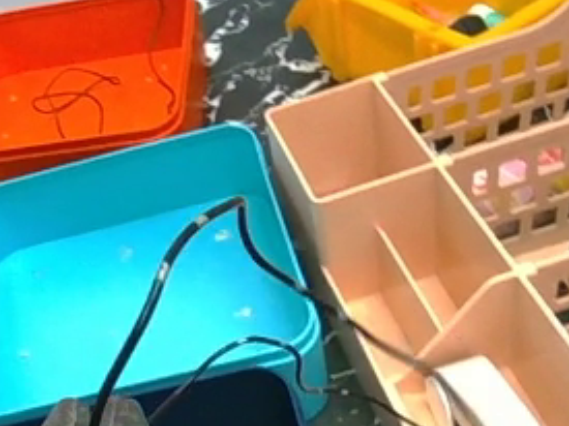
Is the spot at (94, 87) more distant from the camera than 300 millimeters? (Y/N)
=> Y
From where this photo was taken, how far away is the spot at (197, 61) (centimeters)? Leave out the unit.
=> 65.5
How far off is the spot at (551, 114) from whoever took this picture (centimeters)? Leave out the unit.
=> 57.1
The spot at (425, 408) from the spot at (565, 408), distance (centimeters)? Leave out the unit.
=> 6.7
